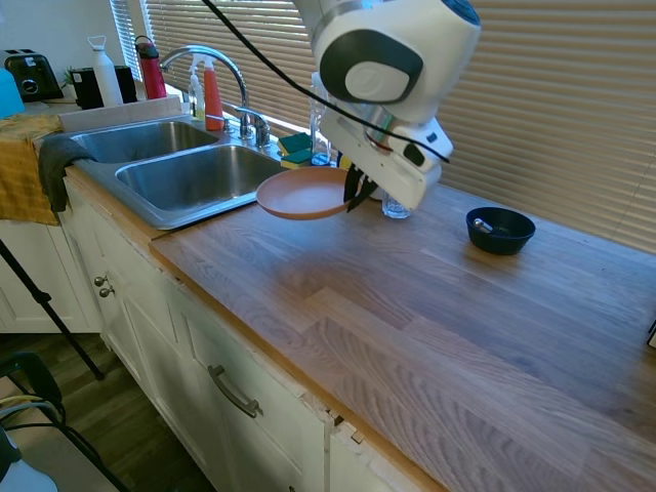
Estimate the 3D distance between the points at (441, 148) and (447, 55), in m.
0.121
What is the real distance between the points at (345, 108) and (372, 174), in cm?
10.0
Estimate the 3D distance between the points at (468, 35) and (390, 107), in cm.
11.1
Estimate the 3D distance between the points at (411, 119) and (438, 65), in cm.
7.1
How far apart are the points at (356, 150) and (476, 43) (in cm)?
21.0
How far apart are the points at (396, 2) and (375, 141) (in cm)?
17.2
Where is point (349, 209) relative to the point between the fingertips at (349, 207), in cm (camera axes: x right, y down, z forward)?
-0.1, 0.5, -1.4
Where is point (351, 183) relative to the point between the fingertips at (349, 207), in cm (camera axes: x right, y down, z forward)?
0.1, -3.3, -4.6
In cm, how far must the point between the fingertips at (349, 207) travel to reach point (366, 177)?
8.5
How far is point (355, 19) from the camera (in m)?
0.392
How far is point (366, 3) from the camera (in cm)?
40.5
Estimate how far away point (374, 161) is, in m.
0.574
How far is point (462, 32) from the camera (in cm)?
40.8
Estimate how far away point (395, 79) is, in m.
0.420
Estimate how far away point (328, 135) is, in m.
0.608
